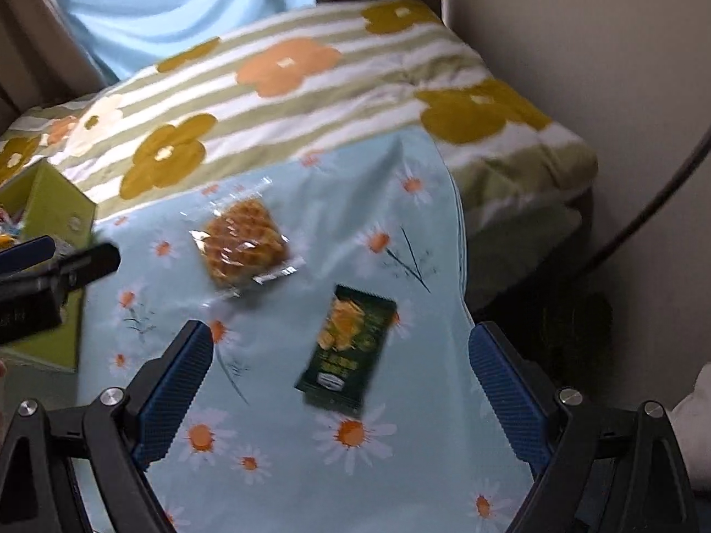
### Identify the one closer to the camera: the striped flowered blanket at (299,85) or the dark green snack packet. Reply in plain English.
The dark green snack packet sits closer.

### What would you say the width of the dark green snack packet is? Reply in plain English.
Maybe 5 cm.

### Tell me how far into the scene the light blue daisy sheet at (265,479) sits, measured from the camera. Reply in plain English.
The camera is 22 cm from the light blue daisy sheet.

